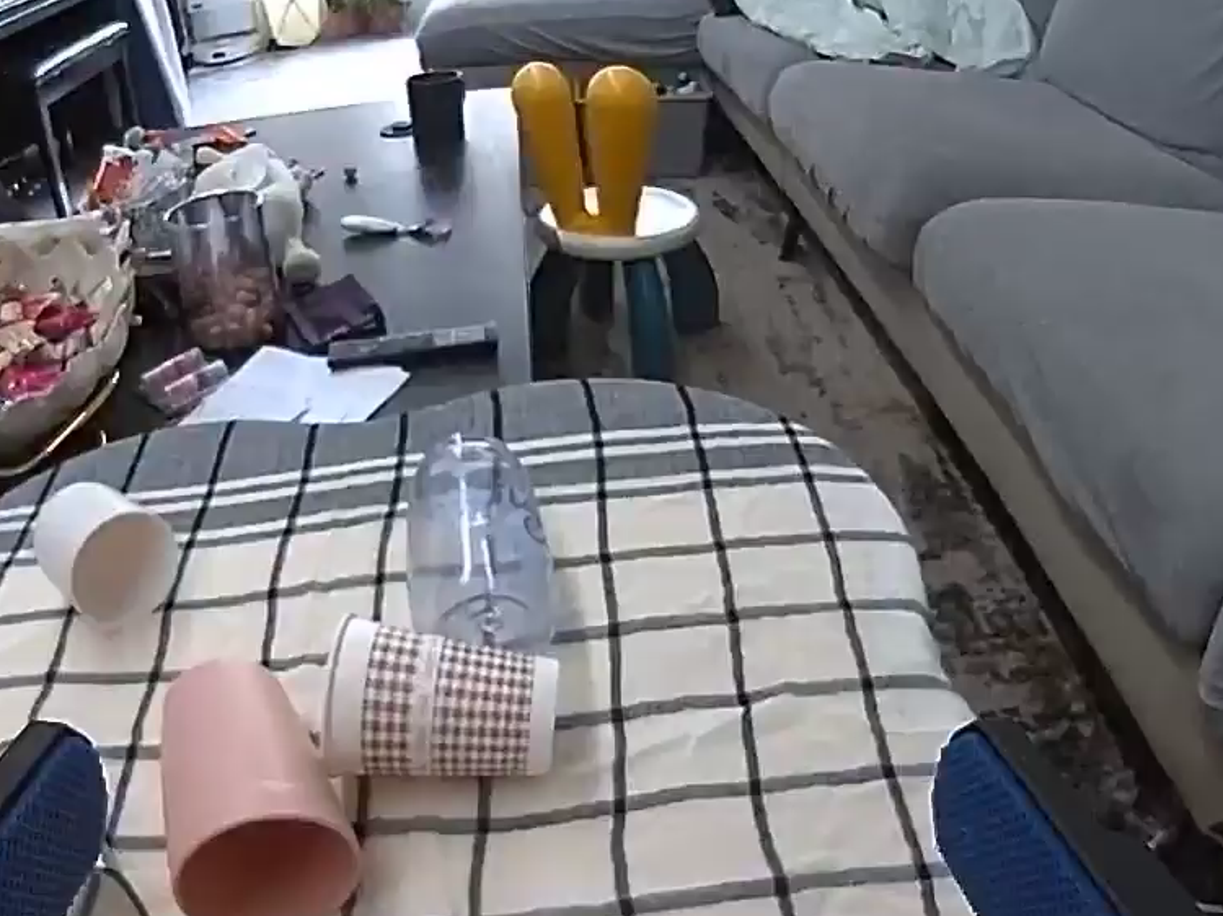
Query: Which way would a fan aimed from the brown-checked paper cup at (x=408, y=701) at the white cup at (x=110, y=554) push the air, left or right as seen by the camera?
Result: Left
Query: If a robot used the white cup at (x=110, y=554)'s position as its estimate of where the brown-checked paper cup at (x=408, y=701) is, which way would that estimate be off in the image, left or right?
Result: Left
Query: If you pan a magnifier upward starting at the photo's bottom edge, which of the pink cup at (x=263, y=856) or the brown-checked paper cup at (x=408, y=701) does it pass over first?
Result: The pink cup
